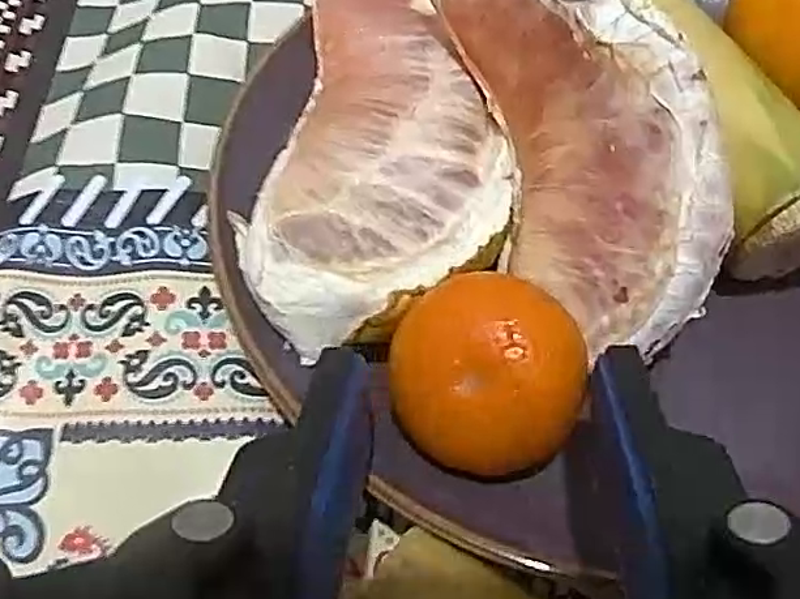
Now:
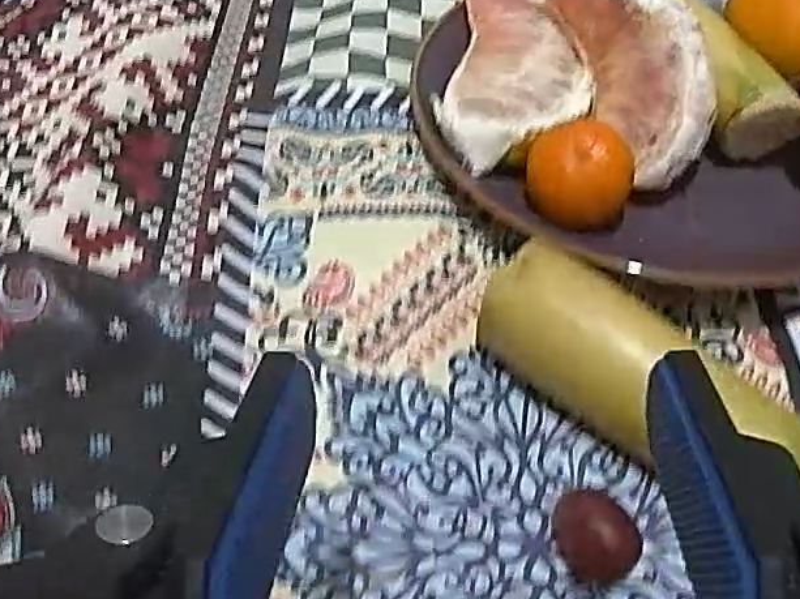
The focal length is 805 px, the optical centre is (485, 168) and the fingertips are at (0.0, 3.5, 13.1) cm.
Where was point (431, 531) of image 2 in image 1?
out of view
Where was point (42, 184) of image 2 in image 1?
out of view
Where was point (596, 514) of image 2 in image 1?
out of view
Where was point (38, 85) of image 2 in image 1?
out of view
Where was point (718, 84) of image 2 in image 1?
[735, 179]
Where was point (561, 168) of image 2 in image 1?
[451, 388]
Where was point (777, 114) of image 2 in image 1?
out of view
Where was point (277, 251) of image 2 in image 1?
[1, 498]
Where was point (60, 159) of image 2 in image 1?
out of view
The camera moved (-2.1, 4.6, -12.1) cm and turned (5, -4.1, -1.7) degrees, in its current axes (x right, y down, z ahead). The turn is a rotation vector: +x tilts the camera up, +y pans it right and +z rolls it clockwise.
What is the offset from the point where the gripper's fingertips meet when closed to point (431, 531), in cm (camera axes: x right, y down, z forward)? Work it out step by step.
Same point in image 1: out of view, so can't triangulate
Depth by eye ≈ 19.3 cm
Right of the camera ≈ -1.4 cm
Down from the camera ≈ 9.4 cm
Offset = (right, down, depth) − fingertips = (-1.4, 9.4, 19.3) − (0.0, 3.5, 13.1) = (-1.4, 5.9, 6.2) cm
If I closed now, would that point be between the fingertips? no
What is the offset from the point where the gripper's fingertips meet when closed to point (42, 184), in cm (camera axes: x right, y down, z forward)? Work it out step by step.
Same point in image 1: out of view, so can't triangulate
Depth by eye ≈ 23.5 cm
Right of the camera ≈ -14.5 cm
Down from the camera ≈ 0.5 cm
Offset = (right, down, depth) − fingertips = (-14.5, 0.5, 23.5) − (0.0, 3.5, 13.1) = (-14.5, -3.0, 10.4) cm
If I closed now, would that point be between the fingertips? no
